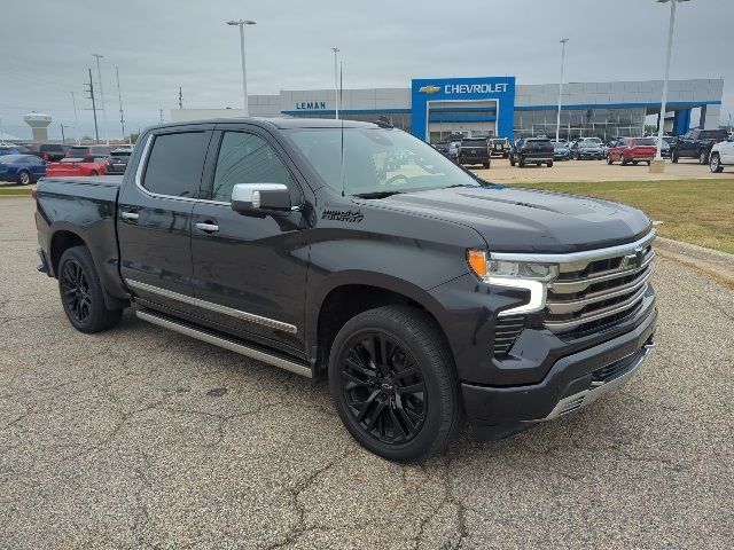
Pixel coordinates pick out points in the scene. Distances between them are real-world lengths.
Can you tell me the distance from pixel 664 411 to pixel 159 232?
11.8ft

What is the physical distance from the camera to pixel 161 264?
448 cm

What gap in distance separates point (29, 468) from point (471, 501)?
2.29 meters

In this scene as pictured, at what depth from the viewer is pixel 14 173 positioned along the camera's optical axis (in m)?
26.9

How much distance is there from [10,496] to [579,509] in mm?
2701

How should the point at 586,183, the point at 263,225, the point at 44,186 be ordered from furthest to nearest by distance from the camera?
1. the point at 586,183
2. the point at 44,186
3. the point at 263,225

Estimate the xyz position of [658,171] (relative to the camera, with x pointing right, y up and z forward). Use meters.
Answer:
(12.81, 4.56, 26.91)

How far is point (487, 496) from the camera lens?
2.93 m

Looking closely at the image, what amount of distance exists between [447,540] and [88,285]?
399 centimetres

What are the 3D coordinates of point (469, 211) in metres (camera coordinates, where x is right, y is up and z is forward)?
(0.53, 0.33, 3.17)

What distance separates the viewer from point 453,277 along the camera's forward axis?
2.84 meters

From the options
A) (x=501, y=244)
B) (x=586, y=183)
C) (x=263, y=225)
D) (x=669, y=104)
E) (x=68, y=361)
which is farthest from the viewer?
(x=669, y=104)

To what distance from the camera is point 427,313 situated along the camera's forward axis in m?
3.09

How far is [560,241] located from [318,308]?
53.5 inches

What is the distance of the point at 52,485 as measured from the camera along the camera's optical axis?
306cm

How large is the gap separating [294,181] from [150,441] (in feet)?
5.61

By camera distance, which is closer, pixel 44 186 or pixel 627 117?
pixel 44 186

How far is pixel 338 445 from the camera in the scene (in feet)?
11.3

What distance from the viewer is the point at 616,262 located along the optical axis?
3072mm

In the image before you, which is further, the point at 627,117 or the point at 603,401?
the point at 627,117

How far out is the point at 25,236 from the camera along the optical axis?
38.0ft

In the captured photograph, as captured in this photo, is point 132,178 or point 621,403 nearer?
point 621,403

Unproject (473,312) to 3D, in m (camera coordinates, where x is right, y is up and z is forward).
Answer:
(0.48, -0.17, 2.77)
